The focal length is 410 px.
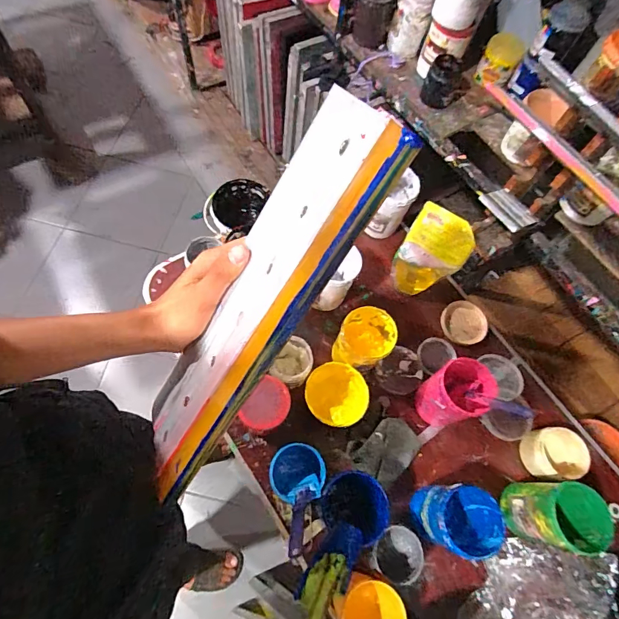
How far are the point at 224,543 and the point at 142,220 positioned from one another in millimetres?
1263

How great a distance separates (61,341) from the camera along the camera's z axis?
352mm

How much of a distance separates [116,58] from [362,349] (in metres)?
2.117

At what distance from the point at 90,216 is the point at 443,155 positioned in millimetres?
1403

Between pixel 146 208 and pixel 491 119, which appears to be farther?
pixel 146 208

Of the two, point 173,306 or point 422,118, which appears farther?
point 422,118

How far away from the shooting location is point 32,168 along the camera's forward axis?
1.581 meters

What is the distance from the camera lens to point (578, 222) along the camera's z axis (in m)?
0.899

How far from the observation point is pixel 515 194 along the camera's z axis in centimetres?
82.8

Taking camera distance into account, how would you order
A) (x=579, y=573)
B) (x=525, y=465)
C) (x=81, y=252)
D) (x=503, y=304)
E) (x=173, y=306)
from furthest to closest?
(x=81, y=252)
(x=503, y=304)
(x=525, y=465)
(x=579, y=573)
(x=173, y=306)

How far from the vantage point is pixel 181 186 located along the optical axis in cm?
178.6

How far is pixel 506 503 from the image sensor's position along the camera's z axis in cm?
71.8

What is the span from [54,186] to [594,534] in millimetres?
1983

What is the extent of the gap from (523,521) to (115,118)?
2.103 metres

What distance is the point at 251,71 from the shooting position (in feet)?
4.930

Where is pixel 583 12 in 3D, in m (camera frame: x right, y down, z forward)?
(0.611, -0.663, 0.877)

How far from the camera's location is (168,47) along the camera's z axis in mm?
1954

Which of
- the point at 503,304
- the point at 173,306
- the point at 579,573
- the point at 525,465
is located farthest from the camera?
the point at 503,304

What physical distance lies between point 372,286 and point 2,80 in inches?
64.86

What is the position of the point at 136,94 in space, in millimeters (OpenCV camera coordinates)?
(-850, -1056, 1944)

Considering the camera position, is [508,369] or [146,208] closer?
[508,369]

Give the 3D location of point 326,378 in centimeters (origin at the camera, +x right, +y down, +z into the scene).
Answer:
(3.2, 13.1, 78.6)

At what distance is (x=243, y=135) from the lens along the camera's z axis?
176.9cm
